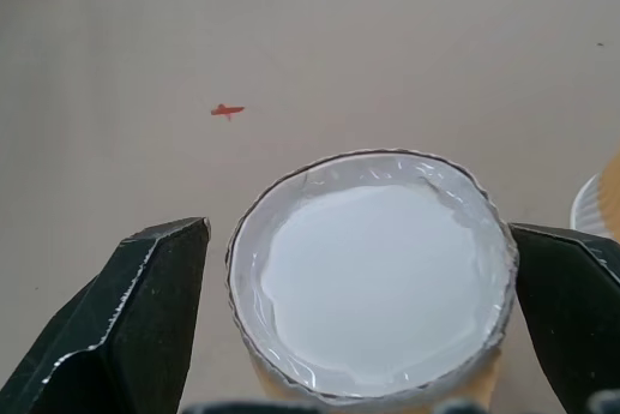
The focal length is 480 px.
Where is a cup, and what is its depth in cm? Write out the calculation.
Pixel: (372, 263)
Edges: (230, 299), (514, 291)
Apparent span = sqrt((514 - 230)^2 + (299 - 291)^2) = 284 px
Actual span: about 5.0 cm
Distance from the camera = focal length * actual span / apparent span = 480 * 5.0 / 284 = 8.5 cm
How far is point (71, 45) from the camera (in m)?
0.28
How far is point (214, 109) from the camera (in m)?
0.23
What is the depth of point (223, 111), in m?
0.23
